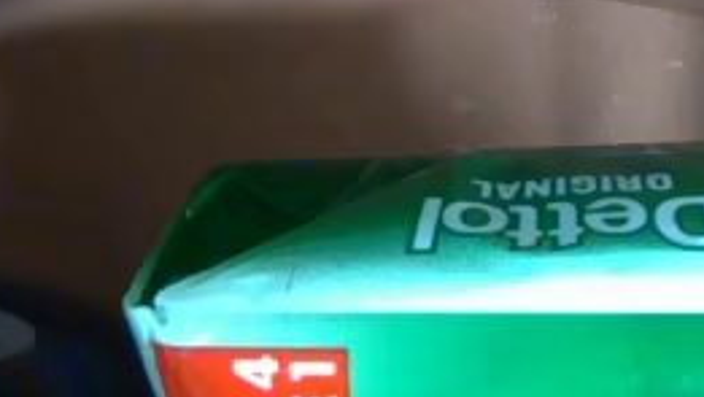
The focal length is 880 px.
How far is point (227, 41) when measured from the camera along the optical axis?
13.9 centimetres

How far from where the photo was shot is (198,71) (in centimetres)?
14.0

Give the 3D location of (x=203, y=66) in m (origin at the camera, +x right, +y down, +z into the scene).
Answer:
(-0.021, -0.020, 0.140)

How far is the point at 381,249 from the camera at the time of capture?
0.055m

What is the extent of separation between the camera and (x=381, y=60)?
0.134 meters

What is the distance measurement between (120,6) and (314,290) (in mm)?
101

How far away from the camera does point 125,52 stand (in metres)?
0.143

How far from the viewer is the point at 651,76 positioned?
12.6cm

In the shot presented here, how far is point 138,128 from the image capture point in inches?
5.65

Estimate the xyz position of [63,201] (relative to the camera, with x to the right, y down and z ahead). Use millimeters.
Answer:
(-43, 1, 147)

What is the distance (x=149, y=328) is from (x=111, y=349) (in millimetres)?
93

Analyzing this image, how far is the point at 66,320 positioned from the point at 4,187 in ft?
0.074

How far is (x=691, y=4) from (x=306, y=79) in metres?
0.058

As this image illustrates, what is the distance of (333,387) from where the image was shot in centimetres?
5.3

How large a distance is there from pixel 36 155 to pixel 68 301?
0.076 feet

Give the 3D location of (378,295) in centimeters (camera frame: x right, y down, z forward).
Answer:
(0.2, 0.6, 5.2)

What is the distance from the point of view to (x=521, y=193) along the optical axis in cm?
6.1

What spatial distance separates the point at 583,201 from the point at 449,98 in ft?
0.250
